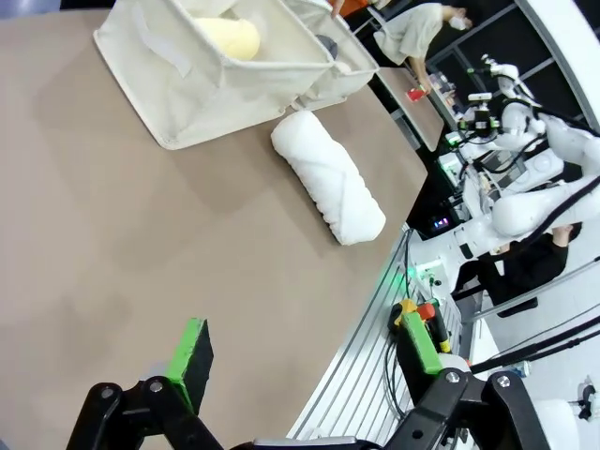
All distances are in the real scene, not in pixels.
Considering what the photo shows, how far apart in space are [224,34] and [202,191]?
9.75 inches

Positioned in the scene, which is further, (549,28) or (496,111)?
(549,28)

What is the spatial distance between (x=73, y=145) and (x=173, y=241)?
142mm

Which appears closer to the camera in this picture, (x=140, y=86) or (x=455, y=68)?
(x=140, y=86)

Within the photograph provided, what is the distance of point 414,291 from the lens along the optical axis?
3.093ft

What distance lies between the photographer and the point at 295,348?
0.365 m

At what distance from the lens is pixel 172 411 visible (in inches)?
3.31

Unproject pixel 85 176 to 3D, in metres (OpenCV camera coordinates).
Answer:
(-0.200, -0.050, 0.273)

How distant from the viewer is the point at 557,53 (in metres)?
2.790

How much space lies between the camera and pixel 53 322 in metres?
0.203

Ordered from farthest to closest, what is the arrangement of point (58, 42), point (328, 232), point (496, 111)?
point (496, 111)
point (328, 232)
point (58, 42)

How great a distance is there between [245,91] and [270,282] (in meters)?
0.217

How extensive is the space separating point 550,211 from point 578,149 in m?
0.219

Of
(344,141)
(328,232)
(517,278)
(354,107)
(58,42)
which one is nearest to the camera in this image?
(58,42)

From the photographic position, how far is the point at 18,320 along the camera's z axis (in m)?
0.182

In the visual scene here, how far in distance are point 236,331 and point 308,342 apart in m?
0.099

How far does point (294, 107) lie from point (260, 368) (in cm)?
46.8

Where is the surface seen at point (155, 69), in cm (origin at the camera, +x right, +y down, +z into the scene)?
(-15.9, -17.7, 32.4)

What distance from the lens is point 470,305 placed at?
8.325 ft

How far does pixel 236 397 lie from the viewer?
285mm

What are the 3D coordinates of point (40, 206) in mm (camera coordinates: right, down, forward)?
(-219, -20, 229)

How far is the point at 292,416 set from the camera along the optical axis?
31.6 centimetres

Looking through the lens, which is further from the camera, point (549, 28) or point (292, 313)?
point (549, 28)
